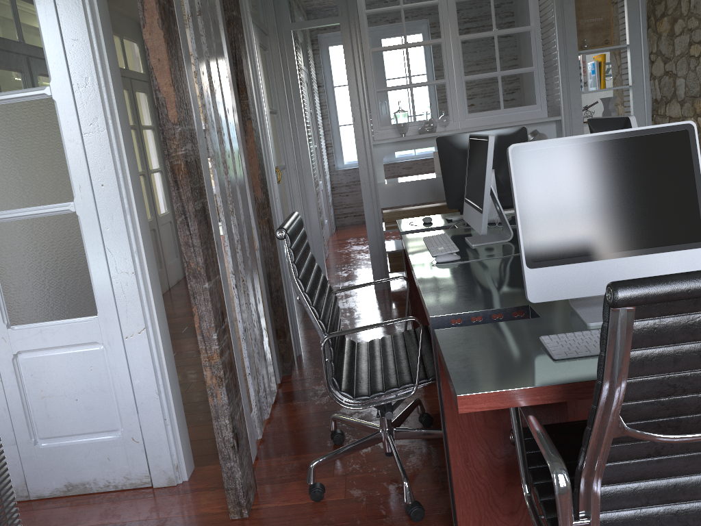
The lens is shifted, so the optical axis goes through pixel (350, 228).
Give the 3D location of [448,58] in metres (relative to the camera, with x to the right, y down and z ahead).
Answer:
(0.81, -1.41, 5.01)

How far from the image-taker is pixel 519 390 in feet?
4.16

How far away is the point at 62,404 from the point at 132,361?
357 mm

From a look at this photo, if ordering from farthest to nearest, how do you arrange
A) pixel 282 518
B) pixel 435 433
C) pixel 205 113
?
pixel 205 113
pixel 435 433
pixel 282 518

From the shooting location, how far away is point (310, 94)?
7.65 meters

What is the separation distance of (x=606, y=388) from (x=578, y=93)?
13.6ft

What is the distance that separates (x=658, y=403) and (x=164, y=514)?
74.6 inches

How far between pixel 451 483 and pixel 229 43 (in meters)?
2.35

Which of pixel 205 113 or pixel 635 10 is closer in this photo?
pixel 205 113

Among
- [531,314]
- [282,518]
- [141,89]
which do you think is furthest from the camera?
[141,89]

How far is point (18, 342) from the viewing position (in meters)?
2.37

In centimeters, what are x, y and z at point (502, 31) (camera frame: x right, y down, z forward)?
(124, -162, 497)

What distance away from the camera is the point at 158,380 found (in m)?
2.39

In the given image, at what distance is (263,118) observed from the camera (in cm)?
351

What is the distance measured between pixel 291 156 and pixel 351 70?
2.68 feet

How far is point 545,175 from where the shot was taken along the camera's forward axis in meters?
1.58

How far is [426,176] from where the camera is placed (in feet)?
16.6

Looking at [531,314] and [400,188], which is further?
[400,188]

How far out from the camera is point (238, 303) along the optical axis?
8.56 feet

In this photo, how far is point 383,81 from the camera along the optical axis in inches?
200

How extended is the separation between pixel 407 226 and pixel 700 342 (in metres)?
2.49

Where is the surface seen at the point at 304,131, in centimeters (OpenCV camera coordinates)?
(-37, -78, 480)

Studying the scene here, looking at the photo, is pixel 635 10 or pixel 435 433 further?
pixel 635 10
